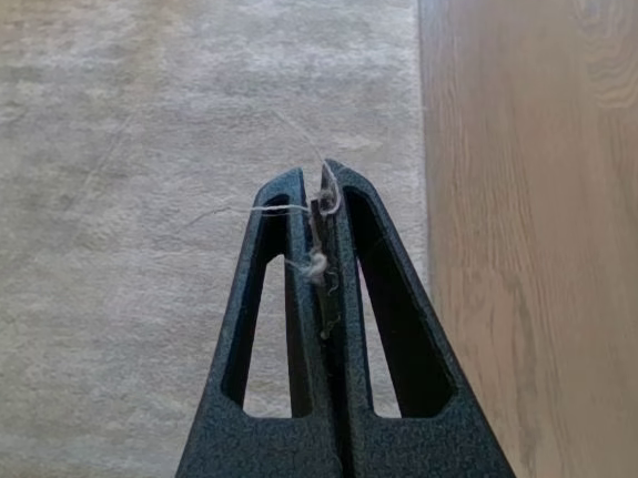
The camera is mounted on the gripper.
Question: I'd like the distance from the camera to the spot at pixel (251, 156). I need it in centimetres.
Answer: 104 centimetres

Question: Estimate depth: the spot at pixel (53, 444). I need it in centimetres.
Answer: 76 centimetres

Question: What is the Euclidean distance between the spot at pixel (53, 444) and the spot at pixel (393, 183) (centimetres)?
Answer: 53 centimetres

